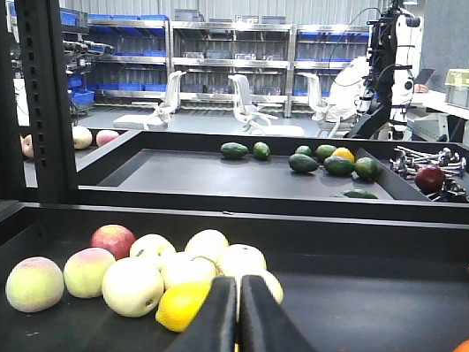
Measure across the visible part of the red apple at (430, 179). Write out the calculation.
True span ~ 7.2 cm
Endpoints: (426, 166), (434, 191)
Span in the image = sqrt((434 - 426)**2 + (191 - 166)**2) = 26 px
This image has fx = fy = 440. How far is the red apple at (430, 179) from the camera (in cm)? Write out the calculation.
Depth = focal length * true span / span in the image = 440 * 7.2 / 26 = 121.8 cm
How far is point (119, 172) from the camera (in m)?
1.332
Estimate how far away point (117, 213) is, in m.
0.843
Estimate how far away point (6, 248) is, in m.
0.763
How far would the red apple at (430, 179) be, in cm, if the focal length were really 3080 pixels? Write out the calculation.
Depth = focal length * true span / span in the image = 3080 * 7.2 / 26 = 852.9 cm
